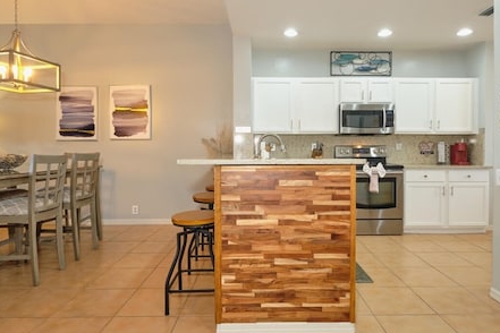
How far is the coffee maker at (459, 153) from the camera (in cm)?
470.3
